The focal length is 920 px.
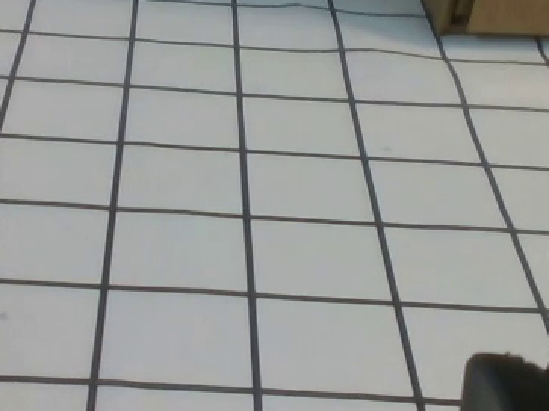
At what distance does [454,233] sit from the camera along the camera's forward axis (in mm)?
333

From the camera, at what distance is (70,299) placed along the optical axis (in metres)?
0.285

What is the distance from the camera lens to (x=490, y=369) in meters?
0.113

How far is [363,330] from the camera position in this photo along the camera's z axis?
0.955ft

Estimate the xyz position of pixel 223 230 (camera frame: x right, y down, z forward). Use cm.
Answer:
(-1.8, 0.9, 31.9)

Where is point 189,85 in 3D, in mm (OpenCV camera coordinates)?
(-36, -51, 387)

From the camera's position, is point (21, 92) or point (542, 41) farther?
point (542, 41)

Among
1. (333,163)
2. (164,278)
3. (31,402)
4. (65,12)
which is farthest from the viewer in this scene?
(65,12)

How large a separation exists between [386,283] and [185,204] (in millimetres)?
76

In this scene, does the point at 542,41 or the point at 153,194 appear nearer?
the point at 153,194

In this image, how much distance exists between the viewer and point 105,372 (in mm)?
265

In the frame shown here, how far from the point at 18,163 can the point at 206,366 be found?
11.6 cm

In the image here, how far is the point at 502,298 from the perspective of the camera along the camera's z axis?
31.0 centimetres

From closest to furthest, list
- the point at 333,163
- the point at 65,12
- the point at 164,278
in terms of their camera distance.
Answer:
the point at 164,278 < the point at 333,163 < the point at 65,12

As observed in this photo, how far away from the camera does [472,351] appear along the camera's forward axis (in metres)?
0.290

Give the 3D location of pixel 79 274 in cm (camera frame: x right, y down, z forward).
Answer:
(-6.3, 2.2, 29.5)

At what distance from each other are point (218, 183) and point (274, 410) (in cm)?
10.3

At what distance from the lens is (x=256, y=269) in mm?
306

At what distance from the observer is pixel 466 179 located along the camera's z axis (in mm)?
359

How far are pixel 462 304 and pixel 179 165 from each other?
11.4cm

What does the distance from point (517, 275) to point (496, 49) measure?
0.154 metres

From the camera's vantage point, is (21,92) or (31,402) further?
(21,92)

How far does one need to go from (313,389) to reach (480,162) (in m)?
0.138
